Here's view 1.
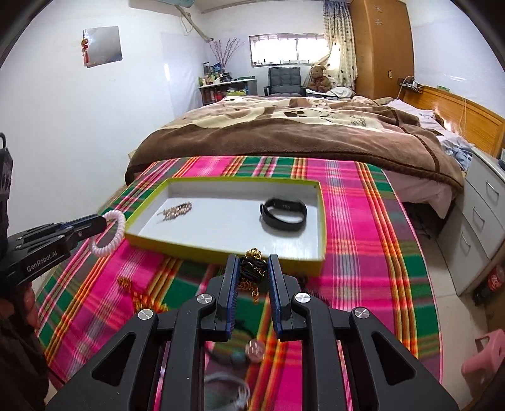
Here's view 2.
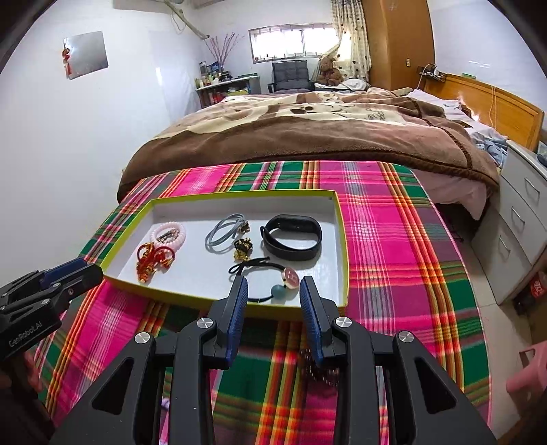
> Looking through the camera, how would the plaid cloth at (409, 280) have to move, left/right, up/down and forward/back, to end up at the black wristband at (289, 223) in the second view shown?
left 11.6 cm / up 5.7 cm / forward 6.3 cm
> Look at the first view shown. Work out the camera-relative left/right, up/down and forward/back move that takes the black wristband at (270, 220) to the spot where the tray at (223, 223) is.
left 6.6 cm / down 0.5 cm / forward 2.5 cm
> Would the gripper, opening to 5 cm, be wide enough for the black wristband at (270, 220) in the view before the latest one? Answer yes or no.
no
